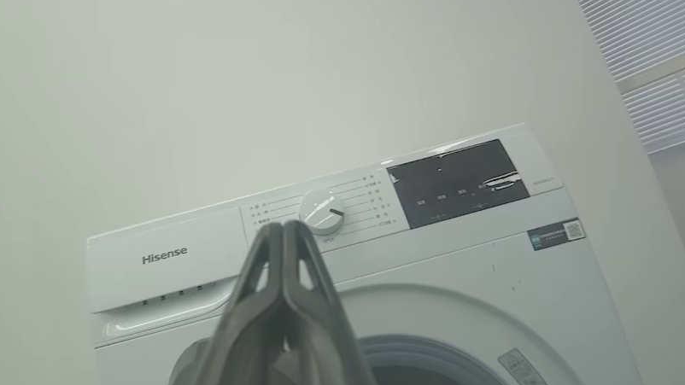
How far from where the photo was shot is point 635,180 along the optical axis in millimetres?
1181

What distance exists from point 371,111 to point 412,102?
0.390ft

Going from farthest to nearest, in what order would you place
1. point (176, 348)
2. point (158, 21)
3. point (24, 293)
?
point (158, 21) > point (24, 293) > point (176, 348)

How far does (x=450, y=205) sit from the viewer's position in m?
0.523

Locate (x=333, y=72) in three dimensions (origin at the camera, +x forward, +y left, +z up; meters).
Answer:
(1.182, 0.028, 0.334)

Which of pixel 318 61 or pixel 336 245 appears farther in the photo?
pixel 318 61

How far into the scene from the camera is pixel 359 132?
45.38 inches

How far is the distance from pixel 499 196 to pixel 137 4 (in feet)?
3.848

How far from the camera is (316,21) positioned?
1210 mm

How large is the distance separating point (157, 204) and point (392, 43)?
78.9 cm

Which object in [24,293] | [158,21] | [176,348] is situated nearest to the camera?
[176,348]

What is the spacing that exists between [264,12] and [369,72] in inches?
13.89

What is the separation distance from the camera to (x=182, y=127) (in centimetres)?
112.2

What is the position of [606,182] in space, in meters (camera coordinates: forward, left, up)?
(1.175, -0.704, 0.026)

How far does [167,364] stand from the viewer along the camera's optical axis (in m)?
0.450

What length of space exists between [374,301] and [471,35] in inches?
39.16

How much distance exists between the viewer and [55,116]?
1104 mm

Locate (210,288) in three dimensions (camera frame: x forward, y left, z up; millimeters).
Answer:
(478, 156, -113)

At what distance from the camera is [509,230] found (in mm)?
514

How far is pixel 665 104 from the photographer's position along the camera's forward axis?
68.90 inches

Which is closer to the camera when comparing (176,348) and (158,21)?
(176,348)

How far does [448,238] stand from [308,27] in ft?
2.959
